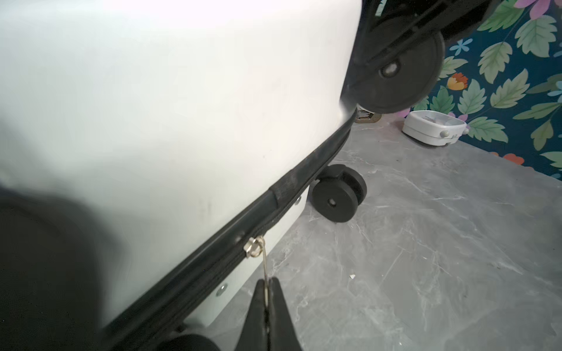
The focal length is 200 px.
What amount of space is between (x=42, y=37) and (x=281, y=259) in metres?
0.226

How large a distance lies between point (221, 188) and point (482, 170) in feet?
1.733

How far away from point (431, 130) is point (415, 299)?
0.335 metres

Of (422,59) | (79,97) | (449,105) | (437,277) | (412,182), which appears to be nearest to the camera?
(79,97)

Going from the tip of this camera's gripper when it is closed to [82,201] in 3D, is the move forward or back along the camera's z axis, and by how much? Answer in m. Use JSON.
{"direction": "back", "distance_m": 0.044}

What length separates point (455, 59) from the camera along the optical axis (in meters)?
0.438

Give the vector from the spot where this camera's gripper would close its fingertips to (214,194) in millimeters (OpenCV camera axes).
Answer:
(-24, -44, -9)

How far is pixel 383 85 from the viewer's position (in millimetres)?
141

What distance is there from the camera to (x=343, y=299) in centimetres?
20.1

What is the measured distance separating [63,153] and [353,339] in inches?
9.06

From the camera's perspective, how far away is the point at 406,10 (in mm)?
115

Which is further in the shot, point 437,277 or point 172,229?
point 437,277

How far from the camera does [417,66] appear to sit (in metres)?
0.128

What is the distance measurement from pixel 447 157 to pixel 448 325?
1.097 feet

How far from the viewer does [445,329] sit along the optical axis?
18.9cm

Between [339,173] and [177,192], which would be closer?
[177,192]

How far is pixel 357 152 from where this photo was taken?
1.281 ft

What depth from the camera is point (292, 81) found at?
9.3cm

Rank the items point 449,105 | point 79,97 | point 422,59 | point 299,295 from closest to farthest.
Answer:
point 79,97 → point 422,59 → point 299,295 → point 449,105

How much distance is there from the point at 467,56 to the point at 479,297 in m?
0.466

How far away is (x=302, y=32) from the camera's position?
86 mm

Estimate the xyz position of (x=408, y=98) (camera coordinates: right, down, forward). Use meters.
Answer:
(0.095, -0.052, 0.137)

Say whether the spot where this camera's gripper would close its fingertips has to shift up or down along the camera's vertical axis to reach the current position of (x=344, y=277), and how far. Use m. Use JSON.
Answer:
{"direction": "down", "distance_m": 0.052}

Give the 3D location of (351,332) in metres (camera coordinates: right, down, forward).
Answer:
(0.074, 0.134, 0.182)

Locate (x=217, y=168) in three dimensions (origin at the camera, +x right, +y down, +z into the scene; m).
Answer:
(-0.022, -0.003, 0.080)

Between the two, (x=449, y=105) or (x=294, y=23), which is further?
(x=449, y=105)

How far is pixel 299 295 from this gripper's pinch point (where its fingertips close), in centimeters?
12.6
